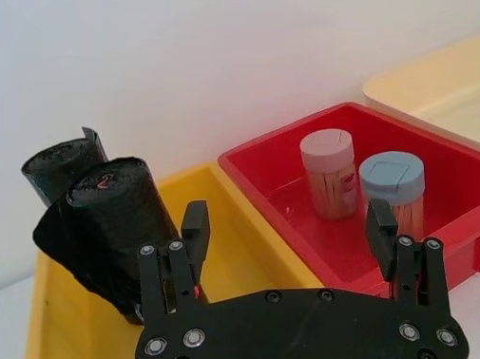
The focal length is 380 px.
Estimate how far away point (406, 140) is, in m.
0.383
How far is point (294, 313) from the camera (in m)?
0.110
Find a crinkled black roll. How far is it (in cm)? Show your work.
Pixel: (62, 162)
Endpoints: (33, 187), (98, 136)
Span in the image = sqrt((98 - 33)^2 + (187 - 136)^2) = 83 px
Physical span: about 5.3 cm
Depth = focal length * physical span / span in the image = 380 * 5.3 / 83 = 24.3 cm
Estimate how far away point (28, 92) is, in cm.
34.2
